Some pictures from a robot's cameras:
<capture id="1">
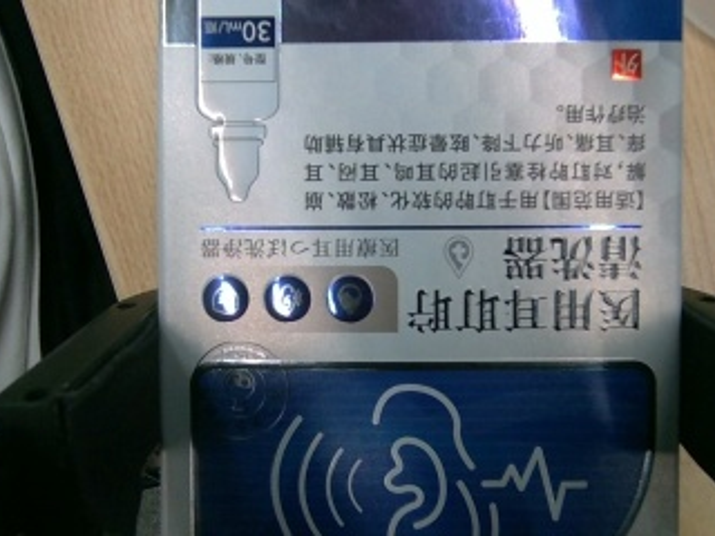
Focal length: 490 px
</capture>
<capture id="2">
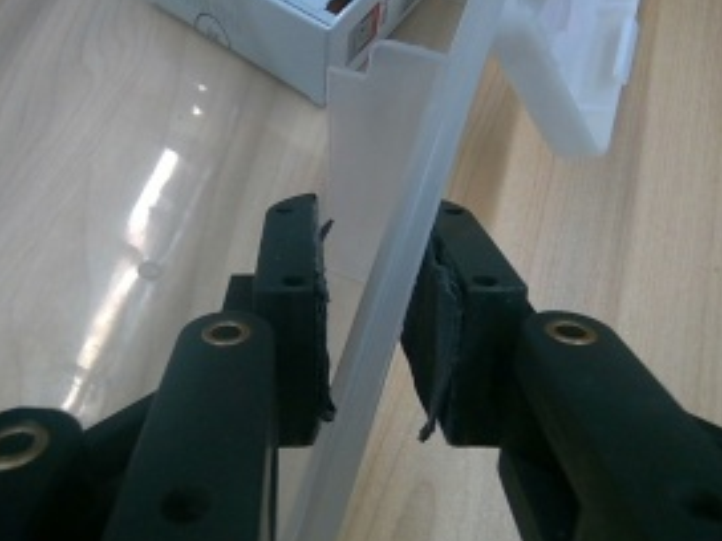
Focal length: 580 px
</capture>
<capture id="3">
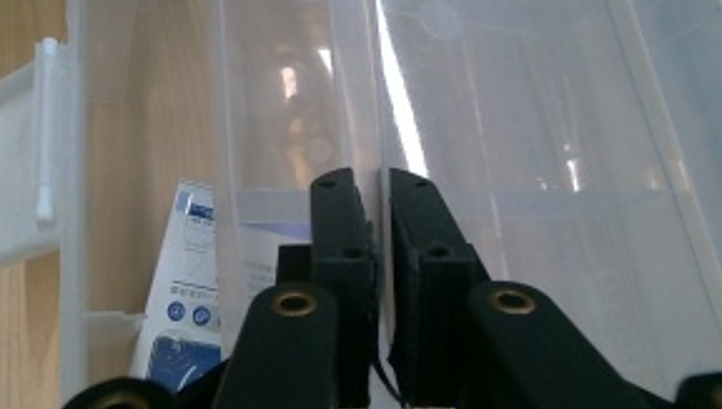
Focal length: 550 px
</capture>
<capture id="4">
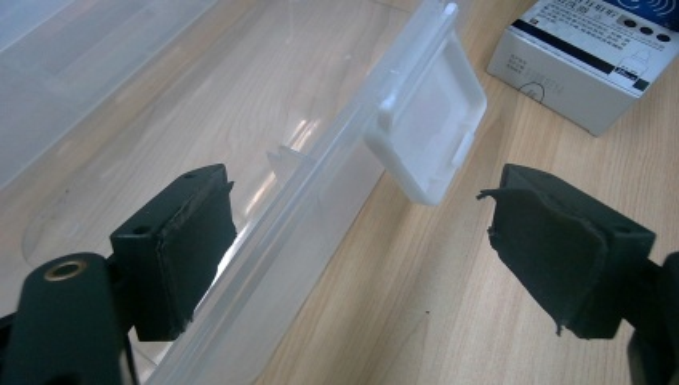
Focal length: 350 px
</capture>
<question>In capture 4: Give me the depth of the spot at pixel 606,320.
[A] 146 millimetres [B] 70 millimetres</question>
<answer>[B]</answer>
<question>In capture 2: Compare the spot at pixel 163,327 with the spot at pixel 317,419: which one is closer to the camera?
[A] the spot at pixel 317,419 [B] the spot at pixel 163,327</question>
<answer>[A]</answer>
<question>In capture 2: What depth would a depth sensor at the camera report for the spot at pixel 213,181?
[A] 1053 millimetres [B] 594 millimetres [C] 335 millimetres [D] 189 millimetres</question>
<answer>[D]</answer>
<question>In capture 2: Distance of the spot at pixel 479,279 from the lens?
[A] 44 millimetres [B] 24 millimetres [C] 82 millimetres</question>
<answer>[C]</answer>
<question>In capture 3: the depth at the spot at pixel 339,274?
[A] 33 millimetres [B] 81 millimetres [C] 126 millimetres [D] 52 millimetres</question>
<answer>[B]</answer>
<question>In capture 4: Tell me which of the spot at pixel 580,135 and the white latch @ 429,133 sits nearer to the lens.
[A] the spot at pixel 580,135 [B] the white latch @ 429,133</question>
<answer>[B]</answer>
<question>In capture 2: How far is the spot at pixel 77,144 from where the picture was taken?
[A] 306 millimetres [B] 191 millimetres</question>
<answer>[B]</answer>
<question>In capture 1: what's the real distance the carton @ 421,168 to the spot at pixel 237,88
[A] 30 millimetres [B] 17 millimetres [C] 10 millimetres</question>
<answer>[A]</answer>
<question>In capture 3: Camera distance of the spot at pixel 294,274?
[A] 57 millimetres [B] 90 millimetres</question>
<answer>[B]</answer>
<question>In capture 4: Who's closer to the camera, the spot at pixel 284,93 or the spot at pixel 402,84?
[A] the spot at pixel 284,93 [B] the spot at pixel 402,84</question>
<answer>[B]</answer>
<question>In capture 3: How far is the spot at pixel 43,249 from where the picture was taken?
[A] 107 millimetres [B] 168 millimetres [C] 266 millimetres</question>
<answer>[B]</answer>
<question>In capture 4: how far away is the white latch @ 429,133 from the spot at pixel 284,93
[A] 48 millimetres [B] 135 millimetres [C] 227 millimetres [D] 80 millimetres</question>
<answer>[B]</answer>
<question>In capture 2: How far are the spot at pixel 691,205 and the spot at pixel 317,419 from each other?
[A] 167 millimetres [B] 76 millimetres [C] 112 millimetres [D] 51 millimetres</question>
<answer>[A]</answer>
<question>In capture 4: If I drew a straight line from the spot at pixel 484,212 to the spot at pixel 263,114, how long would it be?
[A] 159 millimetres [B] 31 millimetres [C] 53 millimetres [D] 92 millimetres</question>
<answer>[A]</answer>
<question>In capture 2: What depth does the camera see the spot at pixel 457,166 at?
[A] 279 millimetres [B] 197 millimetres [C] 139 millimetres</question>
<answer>[B]</answer>
